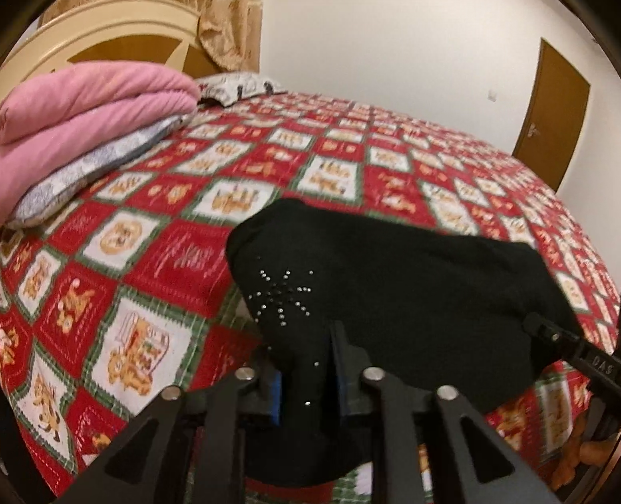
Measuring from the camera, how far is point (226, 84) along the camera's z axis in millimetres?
701

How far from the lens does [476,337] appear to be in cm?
13.5

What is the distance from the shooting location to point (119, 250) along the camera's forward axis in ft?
0.620

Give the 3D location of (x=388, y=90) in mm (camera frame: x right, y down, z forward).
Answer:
(648, -1354, 1646)

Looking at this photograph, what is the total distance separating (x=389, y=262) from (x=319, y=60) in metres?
2.065

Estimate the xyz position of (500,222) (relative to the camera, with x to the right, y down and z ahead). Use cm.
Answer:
(36.3, -6.3, 36.3)

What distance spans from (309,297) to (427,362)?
8.0cm

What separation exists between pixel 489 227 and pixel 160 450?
1.513 ft

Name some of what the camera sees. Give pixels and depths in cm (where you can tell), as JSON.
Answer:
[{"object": "cream headboard", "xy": [113, 37]}, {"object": "red checked bedspread", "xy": [154, 240], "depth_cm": 20.4}, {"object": "brown door", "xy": [552, 112]}, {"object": "folded pink blanket", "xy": [73, 112]}]

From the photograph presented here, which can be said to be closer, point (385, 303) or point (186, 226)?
point (385, 303)

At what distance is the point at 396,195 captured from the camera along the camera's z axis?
1.087 ft

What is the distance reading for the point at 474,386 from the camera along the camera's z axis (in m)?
0.110

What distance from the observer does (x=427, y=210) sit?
31.3 centimetres

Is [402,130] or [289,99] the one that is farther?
[289,99]

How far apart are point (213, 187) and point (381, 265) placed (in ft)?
0.745

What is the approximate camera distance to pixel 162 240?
0.206 m

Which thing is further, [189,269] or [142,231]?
[142,231]

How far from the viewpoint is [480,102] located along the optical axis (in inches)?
59.77
